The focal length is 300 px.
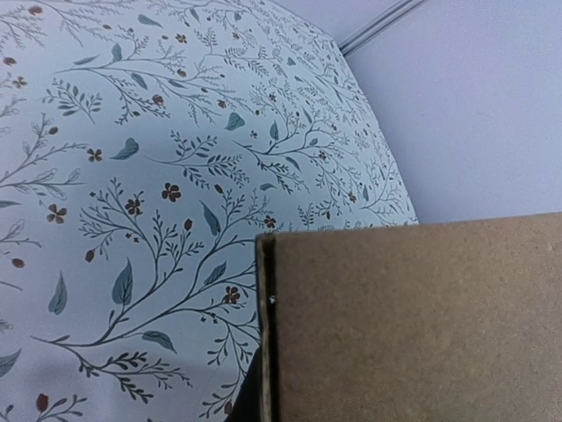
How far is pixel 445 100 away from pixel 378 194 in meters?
0.32

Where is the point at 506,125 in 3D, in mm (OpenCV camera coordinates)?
(495, -177, 505)

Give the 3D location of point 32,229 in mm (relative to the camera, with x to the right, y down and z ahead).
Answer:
(-156, 14, 145)

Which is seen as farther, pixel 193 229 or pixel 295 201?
pixel 295 201

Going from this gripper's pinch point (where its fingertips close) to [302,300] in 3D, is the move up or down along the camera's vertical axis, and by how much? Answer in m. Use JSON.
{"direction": "up", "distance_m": 0.034}

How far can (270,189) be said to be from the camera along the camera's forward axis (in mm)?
313

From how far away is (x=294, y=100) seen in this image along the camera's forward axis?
42.1 centimetres

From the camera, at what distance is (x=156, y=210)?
0.22 m

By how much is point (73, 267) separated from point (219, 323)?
11.5cm

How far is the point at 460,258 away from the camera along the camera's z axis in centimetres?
5.9

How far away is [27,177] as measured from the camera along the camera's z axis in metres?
0.15

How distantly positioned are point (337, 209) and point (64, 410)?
1.186 feet

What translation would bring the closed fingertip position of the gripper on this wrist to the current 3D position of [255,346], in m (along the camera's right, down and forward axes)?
(-0.020, 0.064, 0.137)

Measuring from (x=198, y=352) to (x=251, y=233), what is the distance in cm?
11.7

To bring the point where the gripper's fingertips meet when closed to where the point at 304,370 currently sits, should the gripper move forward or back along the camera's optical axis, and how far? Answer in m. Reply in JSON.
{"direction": "back", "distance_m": 0.040}

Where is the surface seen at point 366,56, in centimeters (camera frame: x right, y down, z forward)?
(24.1, -40.8, 72.4)

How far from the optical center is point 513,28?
1.487 feet

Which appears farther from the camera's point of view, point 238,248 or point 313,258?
point 238,248

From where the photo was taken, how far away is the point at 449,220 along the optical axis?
0.61 m

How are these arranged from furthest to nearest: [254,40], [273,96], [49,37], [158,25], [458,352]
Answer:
[254,40]
[273,96]
[158,25]
[49,37]
[458,352]

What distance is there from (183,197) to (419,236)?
207 mm

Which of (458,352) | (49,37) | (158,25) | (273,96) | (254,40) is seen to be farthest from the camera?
(254,40)

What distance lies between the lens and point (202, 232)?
0.779ft

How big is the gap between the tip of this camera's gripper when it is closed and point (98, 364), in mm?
131

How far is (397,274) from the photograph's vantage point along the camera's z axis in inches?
2.32

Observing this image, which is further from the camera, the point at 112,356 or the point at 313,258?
the point at 112,356

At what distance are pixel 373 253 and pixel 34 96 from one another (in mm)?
252
